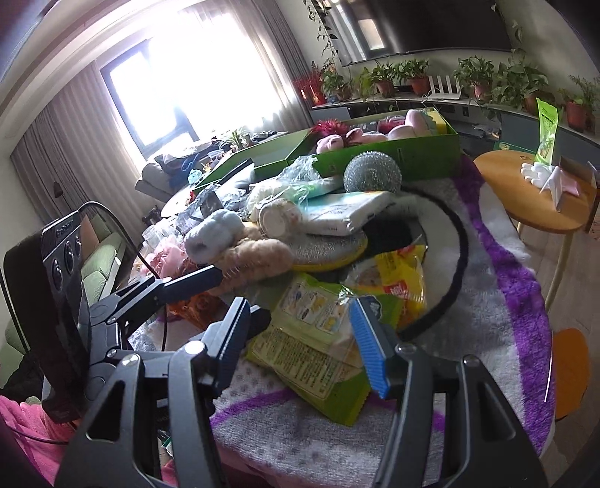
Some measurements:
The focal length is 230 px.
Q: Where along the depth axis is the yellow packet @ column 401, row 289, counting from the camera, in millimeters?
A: 168 millimeters
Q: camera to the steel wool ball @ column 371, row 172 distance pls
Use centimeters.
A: 26.8 centimeters
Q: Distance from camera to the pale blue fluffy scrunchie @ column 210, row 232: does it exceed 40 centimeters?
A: No
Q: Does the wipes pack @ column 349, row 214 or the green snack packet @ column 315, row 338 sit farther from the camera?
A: The wipes pack
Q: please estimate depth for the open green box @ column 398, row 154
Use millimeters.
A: 293 millimeters
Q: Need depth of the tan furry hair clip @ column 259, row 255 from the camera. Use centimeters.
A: 20.2 centimeters
